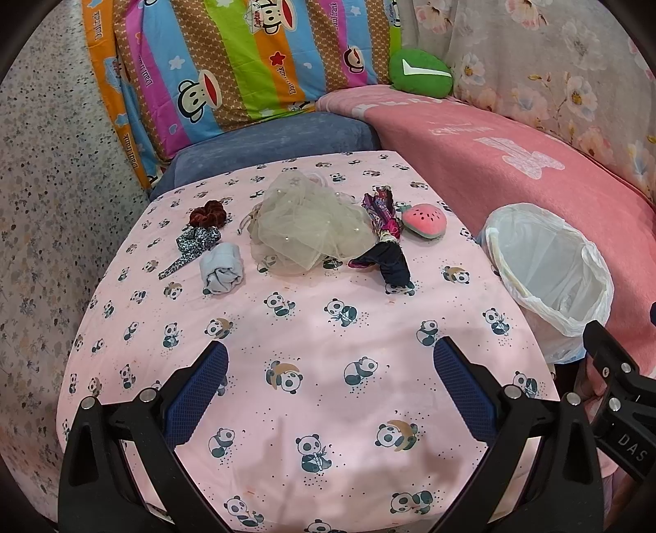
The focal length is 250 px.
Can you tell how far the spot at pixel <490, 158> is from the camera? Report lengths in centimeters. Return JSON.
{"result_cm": 45.1}
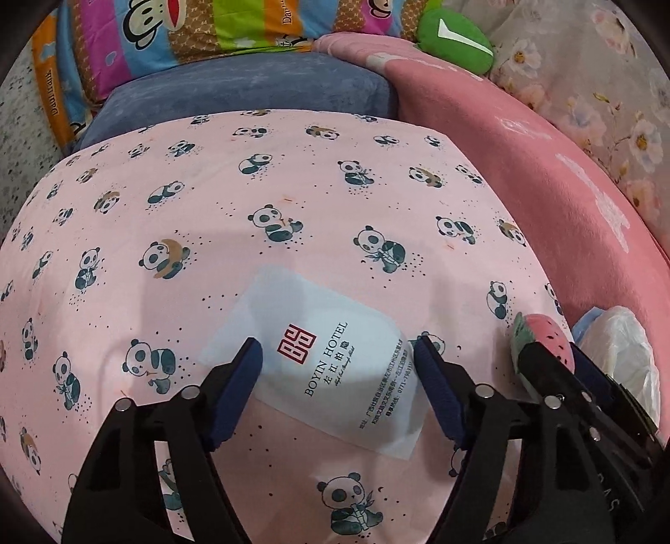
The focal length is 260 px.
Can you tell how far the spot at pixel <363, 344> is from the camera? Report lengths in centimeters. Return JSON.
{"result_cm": 13.0}
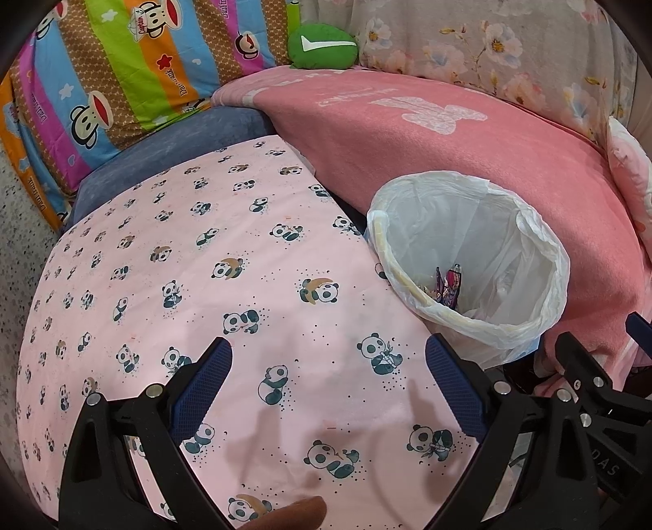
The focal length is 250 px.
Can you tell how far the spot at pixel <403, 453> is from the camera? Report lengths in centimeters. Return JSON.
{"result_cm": 13.3}
